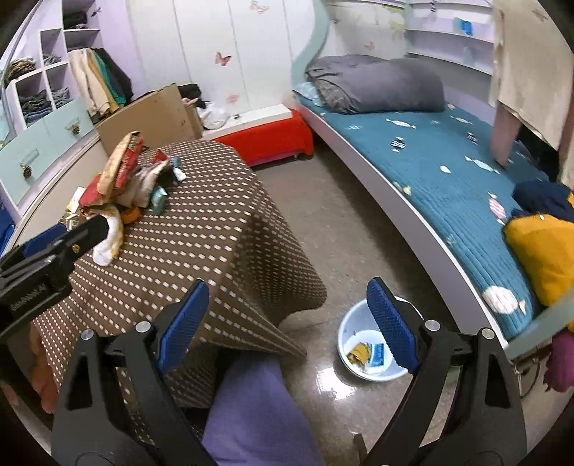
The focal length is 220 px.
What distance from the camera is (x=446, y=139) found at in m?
0.830

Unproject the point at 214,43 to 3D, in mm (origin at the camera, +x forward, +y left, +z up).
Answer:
(1165, 540, 1294)

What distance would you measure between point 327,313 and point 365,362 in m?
0.261

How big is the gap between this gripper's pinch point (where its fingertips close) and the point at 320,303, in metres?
0.395

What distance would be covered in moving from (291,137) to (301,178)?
0.308 m

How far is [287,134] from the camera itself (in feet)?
4.773

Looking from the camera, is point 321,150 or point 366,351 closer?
point 366,351

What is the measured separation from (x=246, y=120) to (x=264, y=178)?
1.425ft

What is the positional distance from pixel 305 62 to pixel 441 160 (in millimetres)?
1293

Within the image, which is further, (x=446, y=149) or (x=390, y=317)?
(x=446, y=149)

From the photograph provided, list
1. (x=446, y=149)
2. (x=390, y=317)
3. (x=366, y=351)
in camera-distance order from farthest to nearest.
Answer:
1. (x=446, y=149)
2. (x=366, y=351)
3. (x=390, y=317)

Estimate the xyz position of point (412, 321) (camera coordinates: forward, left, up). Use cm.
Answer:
(7.2, -5.0, -4.0)

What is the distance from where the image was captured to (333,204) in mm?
1242

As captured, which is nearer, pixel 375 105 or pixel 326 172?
pixel 375 105

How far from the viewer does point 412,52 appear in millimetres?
1341

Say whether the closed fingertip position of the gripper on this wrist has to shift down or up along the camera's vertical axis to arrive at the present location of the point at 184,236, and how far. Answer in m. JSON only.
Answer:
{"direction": "up", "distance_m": 0.021}

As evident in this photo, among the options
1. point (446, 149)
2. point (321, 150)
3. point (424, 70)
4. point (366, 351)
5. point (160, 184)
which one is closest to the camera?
point (160, 184)

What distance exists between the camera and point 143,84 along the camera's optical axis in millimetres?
1170

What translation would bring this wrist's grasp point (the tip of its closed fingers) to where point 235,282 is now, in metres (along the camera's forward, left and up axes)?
(0.057, 0.047, -0.017)

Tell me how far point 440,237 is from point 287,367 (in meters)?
0.663

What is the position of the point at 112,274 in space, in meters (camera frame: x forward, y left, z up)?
(0.186, 0.199, -0.060)

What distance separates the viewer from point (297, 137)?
1482mm

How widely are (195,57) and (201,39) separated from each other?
5.74 inches

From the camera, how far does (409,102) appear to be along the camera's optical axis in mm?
1071

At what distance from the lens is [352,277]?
906mm

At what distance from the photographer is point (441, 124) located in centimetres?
96.5

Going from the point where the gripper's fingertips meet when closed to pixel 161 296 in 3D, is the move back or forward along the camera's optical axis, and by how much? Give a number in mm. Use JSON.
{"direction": "forward", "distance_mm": 35}
